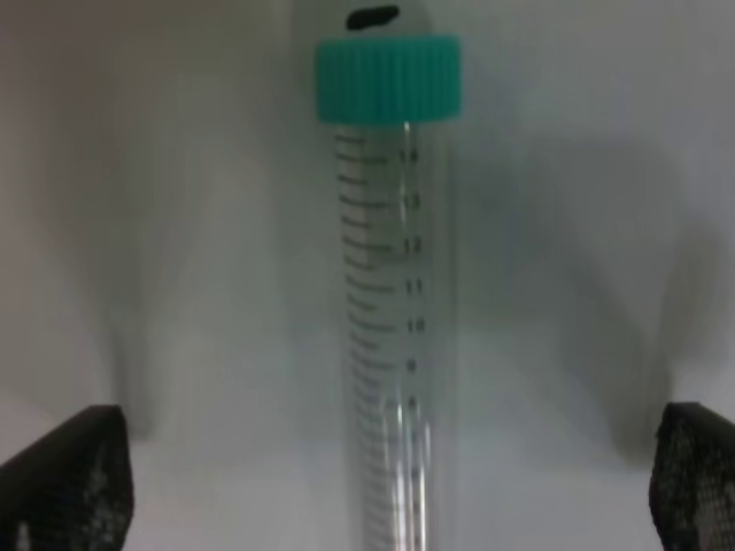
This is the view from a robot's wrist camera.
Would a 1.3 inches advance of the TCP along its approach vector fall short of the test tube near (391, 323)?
No
